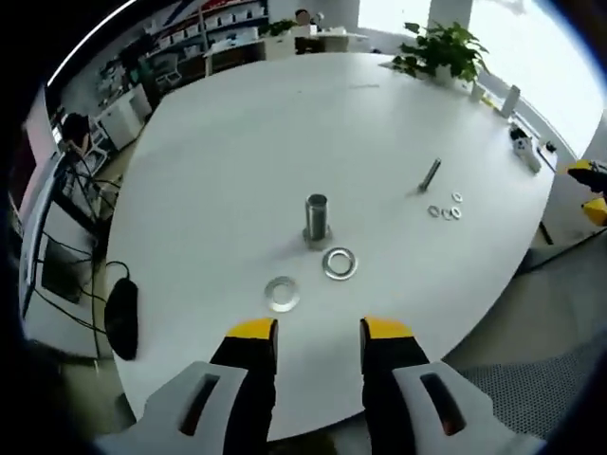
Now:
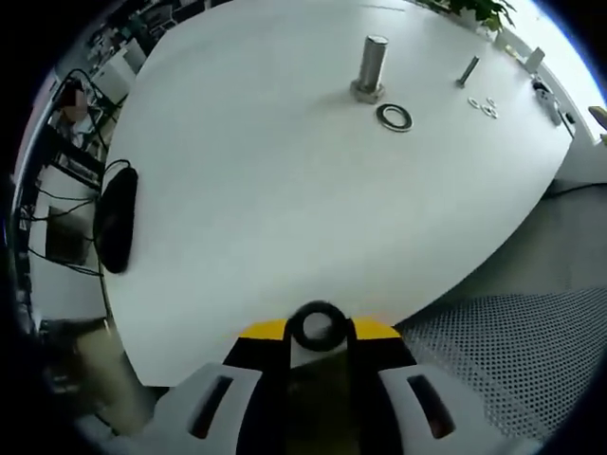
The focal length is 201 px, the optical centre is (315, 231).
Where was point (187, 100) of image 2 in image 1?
[168, 222]
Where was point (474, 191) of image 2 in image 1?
[414, 322]
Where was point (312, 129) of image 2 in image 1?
[265, 284]
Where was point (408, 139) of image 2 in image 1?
[349, 287]
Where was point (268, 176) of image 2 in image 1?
[233, 324]
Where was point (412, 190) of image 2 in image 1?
[346, 336]
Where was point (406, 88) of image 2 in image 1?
[358, 219]
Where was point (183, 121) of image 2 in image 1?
[166, 249]
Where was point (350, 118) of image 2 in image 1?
[298, 271]
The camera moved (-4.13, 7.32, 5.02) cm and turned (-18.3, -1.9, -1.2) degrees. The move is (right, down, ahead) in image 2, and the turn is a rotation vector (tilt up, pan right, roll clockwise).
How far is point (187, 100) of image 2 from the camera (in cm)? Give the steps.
Match in image 1: (168, 222)
Lens distortion: too large to triangulate
Estimated depth ≈ 17.1 cm
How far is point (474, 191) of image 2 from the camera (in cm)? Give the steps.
Match in image 1: (414, 322)
Lens distortion: too large to triangulate
Estimated depth ≈ 13.9 cm
